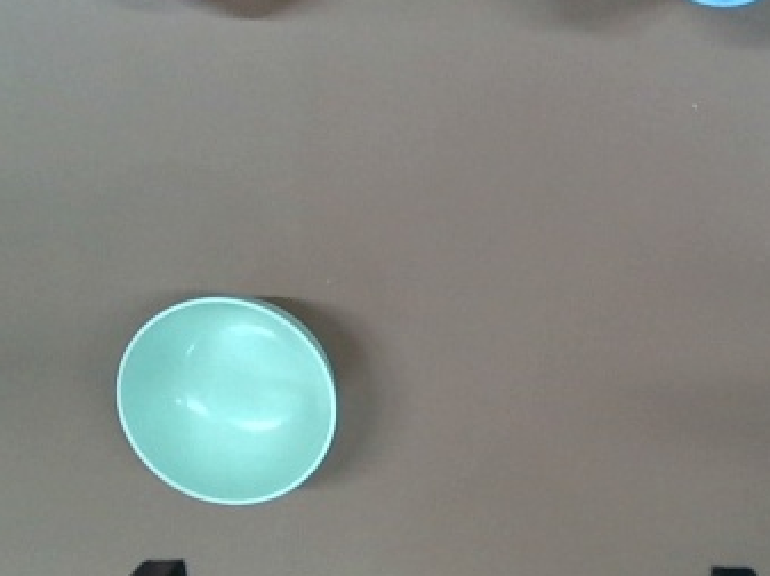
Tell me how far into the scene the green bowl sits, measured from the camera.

588 millimetres

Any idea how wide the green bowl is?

134 millimetres

